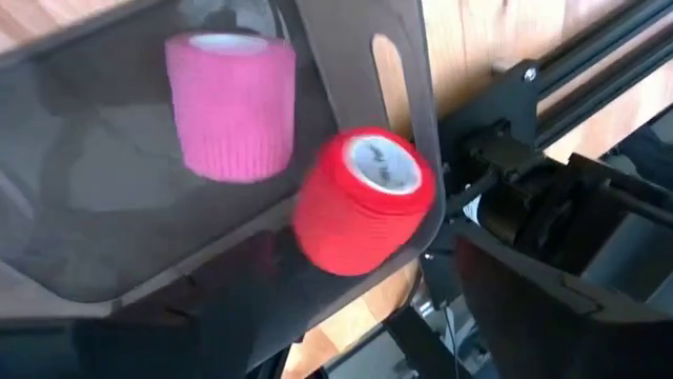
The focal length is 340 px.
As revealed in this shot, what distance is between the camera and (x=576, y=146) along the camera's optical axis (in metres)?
0.340

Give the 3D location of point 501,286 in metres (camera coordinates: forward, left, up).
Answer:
(0.082, -0.040, -0.023)

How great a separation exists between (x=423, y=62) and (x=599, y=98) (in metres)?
0.283

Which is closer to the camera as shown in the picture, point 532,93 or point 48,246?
point 48,246

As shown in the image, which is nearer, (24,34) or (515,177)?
(24,34)

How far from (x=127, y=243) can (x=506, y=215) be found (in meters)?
0.209

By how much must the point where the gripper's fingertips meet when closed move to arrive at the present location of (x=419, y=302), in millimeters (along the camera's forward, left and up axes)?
(240, -76, -97)

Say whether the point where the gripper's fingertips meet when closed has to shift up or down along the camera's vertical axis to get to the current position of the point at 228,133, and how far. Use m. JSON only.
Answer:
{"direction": "up", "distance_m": 0.038}

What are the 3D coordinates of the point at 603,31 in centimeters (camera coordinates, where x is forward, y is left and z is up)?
(26.4, -21.0, 12.4)

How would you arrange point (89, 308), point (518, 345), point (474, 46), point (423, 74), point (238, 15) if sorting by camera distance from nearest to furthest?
point (518, 345)
point (423, 74)
point (238, 15)
point (89, 308)
point (474, 46)

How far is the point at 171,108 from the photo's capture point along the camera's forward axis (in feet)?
0.506

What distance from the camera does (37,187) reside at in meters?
0.145

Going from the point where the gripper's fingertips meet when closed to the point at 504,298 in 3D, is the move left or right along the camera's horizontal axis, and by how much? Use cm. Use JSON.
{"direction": "right", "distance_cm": 3.0}

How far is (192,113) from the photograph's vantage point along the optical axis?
114 mm

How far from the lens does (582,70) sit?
0.884ft

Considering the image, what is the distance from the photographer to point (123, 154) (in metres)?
0.154

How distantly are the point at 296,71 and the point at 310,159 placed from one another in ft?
0.169

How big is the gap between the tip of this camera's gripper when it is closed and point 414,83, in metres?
0.063

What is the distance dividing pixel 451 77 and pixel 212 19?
150 mm

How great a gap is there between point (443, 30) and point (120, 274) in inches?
9.03

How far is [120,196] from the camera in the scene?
163 mm

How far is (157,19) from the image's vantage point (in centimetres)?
13.5

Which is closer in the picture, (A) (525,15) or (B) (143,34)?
(B) (143,34)

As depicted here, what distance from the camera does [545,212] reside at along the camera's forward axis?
184mm

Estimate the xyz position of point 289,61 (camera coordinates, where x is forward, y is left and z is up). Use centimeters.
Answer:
(11.6, 1.5, 4.4)

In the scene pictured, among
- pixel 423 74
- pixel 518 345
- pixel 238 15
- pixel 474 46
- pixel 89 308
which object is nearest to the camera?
pixel 518 345

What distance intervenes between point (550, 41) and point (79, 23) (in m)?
0.287
